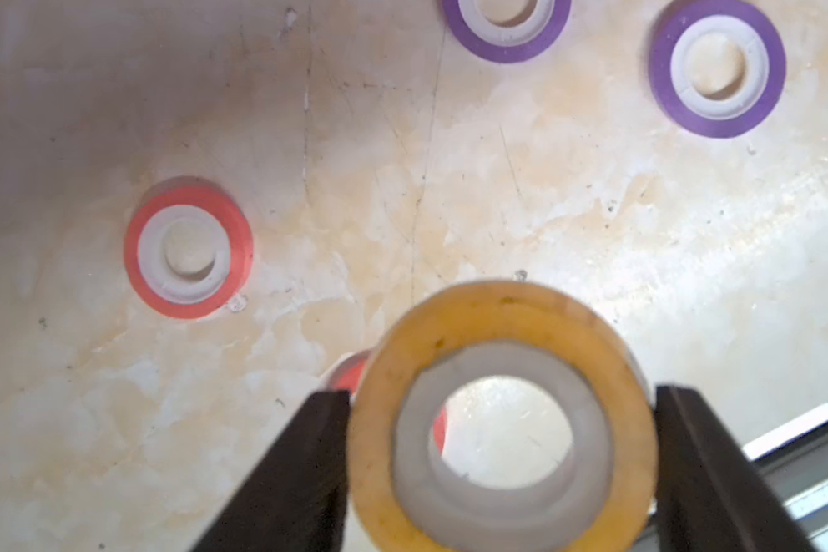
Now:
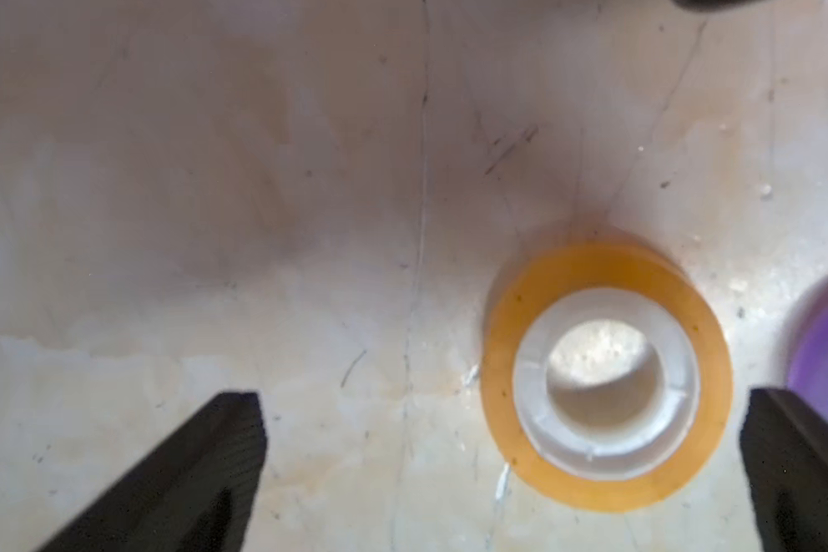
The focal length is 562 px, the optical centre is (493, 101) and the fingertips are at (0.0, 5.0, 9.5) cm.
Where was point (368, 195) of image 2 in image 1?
out of view
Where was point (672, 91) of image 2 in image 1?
out of view
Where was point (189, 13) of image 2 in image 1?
out of view
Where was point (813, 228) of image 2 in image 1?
out of view
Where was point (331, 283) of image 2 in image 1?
[194, 0]
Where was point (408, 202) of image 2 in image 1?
out of view
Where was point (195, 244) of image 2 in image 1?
out of view
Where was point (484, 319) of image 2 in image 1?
[279, 2]
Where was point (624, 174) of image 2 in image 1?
out of view
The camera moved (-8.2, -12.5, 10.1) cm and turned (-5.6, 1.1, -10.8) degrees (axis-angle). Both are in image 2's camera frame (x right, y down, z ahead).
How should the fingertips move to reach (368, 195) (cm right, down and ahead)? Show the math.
Same point in image 1: out of view, so can't triangulate
Depth by eye ≈ 12.4 cm
Right of the camera = (x - centre x) · depth / focal length = (368 - 493) · 12.4 / 562 = -2.8 cm
Down from the camera = (y - centre y) · depth / focal length = (195 - 101) · 12.4 / 562 = 2.1 cm
Offset = (right, down, depth) - fingertips = (-2.8, 2.1, 12.4) - (0.0, 5.0, 9.5) = (-2.8, -2.9, 2.9) cm
Between the fingers? no
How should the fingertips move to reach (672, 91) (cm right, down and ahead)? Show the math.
Same point in image 1: out of view, so can't triangulate
Depth by eye ≈ 12.0 cm
Right of the camera = (x - centre x) · depth / focal length = (672 - 493) · 12.0 / 562 = 3.8 cm
Down from the camera = (y - centre y) · depth / focal length = (91 - 101) · 12.0 / 562 = -0.2 cm
Offset = (right, down, depth) - fingertips = (3.8, -0.2, 12.0) - (0.0, 5.0, 9.5) = (3.8, -5.2, 2.5) cm
Between the fingers? no
